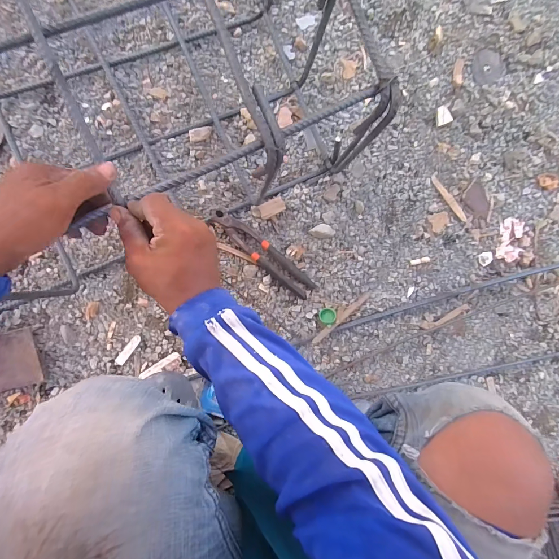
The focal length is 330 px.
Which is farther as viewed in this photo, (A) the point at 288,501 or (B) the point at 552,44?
(B) the point at 552,44

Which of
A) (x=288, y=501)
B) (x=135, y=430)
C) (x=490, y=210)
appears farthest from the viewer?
(x=490, y=210)

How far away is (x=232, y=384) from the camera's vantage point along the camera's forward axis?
10.98 inches

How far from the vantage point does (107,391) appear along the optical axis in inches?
9.39

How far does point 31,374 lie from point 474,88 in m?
0.96

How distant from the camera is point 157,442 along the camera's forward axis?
21.9 centimetres

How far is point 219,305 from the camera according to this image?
0.30 meters

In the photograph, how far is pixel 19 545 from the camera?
181 mm

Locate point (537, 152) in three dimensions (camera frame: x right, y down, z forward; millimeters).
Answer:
(523, -257, 659)

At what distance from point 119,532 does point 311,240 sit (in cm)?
49.9

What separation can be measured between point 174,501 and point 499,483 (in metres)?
0.23

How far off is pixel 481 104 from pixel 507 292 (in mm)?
377

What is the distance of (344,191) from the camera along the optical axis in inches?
24.22

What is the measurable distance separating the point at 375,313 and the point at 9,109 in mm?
740

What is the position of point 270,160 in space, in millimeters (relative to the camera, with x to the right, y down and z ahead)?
(-10, -127, 347)

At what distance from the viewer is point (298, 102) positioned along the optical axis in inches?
23.84

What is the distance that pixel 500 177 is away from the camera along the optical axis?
65.4 cm

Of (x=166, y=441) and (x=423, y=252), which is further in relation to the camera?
(x=423, y=252)

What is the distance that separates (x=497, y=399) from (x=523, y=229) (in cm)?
52.6

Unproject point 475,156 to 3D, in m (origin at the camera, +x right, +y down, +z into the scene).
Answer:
(0.391, -0.245, 0.647)

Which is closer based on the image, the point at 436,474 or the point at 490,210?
the point at 436,474

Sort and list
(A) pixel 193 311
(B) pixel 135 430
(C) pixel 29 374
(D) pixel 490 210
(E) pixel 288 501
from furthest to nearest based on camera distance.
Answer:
1. (D) pixel 490 210
2. (C) pixel 29 374
3. (A) pixel 193 311
4. (E) pixel 288 501
5. (B) pixel 135 430

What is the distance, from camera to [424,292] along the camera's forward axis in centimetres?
63.5
